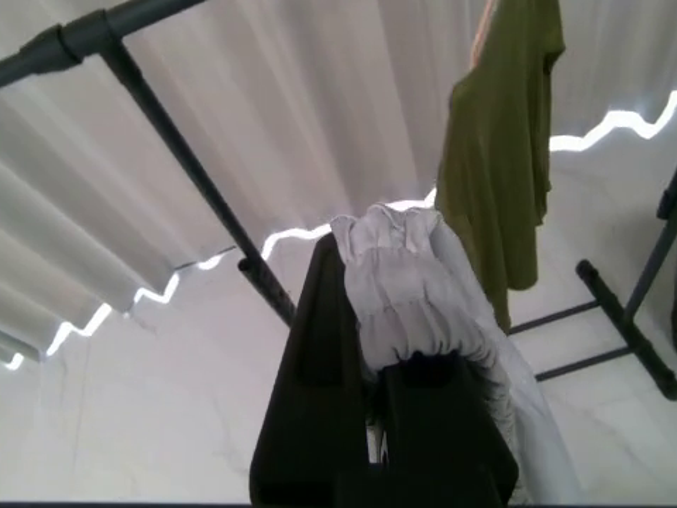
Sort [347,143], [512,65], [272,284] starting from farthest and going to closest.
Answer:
1. [347,143]
2. [272,284]
3. [512,65]

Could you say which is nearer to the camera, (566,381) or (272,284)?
(272,284)

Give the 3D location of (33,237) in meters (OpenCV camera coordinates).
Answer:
(-0.934, -0.049, 1.346)

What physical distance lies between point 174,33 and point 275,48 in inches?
9.24

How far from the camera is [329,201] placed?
1.561 m

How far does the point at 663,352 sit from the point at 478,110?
39.95 inches

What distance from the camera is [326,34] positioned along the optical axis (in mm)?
1098

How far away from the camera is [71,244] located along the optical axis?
141.9 centimetres

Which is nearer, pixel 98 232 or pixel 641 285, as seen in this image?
pixel 641 285

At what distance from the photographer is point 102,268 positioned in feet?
5.050

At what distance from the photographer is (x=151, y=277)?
1636mm

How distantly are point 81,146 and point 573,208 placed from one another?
145.2 cm

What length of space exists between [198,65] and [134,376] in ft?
3.523

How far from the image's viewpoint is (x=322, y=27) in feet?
3.552

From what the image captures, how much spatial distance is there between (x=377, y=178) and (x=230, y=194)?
0.481m

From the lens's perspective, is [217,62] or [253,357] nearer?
[217,62]

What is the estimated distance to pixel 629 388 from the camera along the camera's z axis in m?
1.137

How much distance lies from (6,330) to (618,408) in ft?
6.345

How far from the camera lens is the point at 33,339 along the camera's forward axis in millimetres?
1668

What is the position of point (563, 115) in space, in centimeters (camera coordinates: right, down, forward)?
(71.6, -44.3, 149.0)

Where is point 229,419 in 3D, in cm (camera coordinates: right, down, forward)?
(-33.4, 50.9, 138.2)

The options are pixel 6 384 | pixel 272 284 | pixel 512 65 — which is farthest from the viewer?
pixel 6 384

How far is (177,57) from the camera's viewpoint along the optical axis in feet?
3.434
